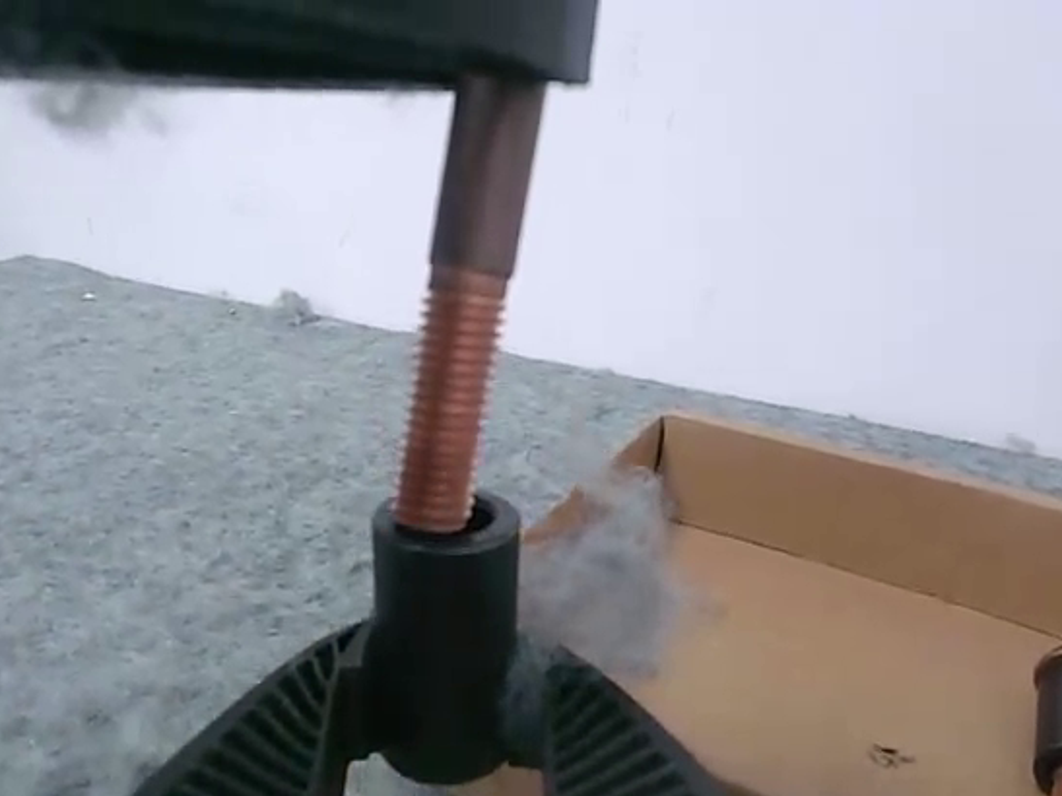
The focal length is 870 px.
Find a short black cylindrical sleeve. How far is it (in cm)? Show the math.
Position in the image: (443, 608)
Edges: (369, 631), (514, 644)
Apparent size = sqrt((514 - 369)^2 + (644 - 631)^2) = 146 px
Physical size ≈ 1.9 cm
Distance = focal length * physical size / apparent size = 870 * 1.9 / 146 = 11.3 cm
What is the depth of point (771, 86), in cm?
44.2
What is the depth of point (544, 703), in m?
0.112
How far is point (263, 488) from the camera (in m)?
0.343
